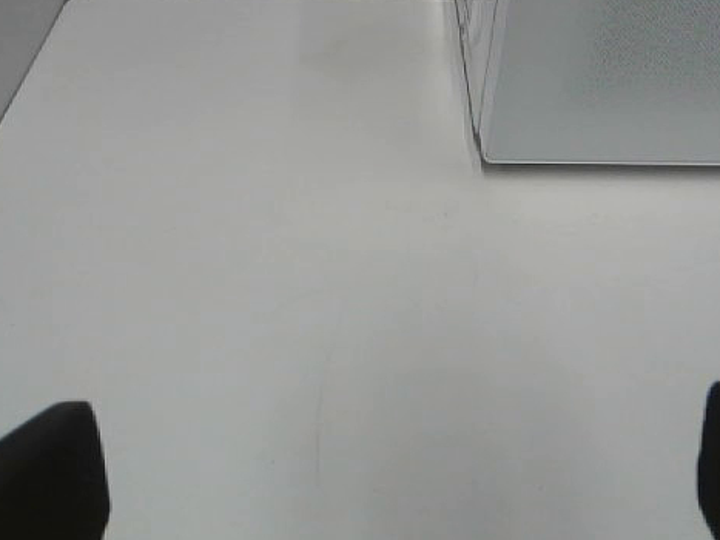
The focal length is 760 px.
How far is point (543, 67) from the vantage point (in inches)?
17.07

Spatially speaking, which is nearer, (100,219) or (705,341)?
(705,341)

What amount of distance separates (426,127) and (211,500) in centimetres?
30.1

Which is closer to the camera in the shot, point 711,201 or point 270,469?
point 270,469

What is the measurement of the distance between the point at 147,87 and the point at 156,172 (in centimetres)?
9.8

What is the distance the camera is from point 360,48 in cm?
61.2

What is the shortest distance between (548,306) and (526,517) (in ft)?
0.419

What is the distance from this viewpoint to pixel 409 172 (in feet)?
1.688

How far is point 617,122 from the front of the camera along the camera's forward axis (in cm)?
47.0

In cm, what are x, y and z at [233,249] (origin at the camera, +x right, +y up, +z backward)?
(-7.7, 1.3, -47.0)

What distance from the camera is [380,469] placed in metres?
0.372

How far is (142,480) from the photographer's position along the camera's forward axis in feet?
1.220

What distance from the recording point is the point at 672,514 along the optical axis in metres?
0.355

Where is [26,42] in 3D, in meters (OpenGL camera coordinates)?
(-0.256, 0.176, -0.598)

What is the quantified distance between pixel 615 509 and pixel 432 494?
0.086 metres

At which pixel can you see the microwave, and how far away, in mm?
(676,28), 417 mm

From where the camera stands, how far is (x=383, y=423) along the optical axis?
389 mm

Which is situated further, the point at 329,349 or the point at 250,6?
the point at 250,6
